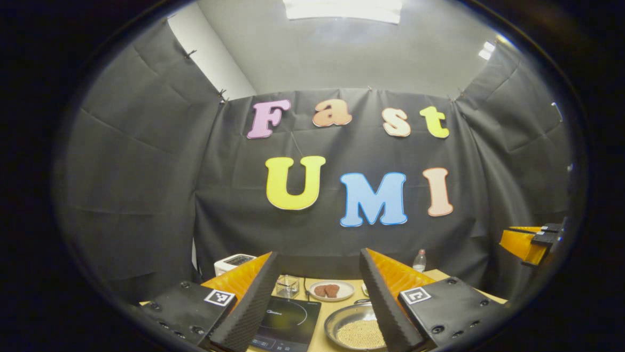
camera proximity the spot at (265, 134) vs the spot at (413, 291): The spot at (413, 291).
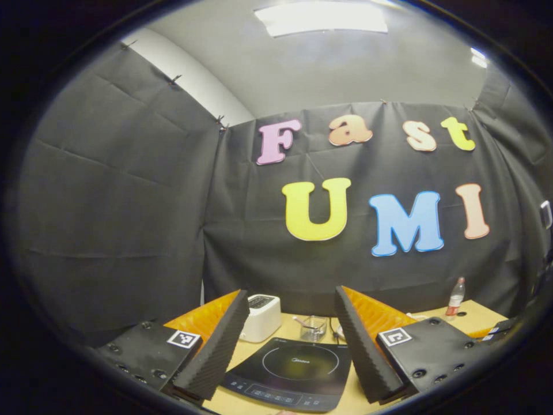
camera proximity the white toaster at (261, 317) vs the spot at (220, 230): The white toaster at (261, 317).
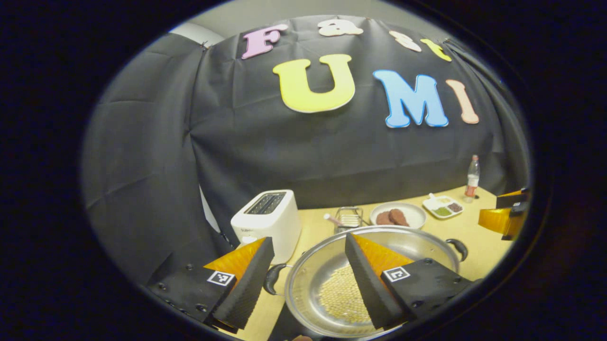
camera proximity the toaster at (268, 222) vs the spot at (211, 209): The toaster at (268, 222).
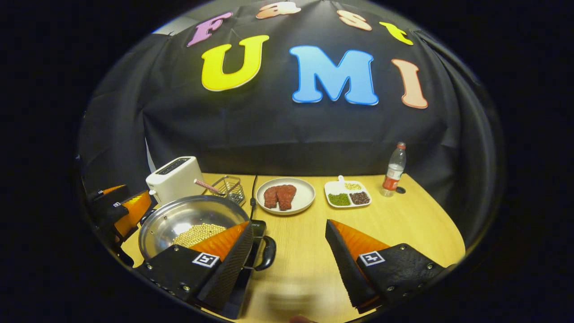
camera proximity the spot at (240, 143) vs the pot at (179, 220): The pot at (179, 220).
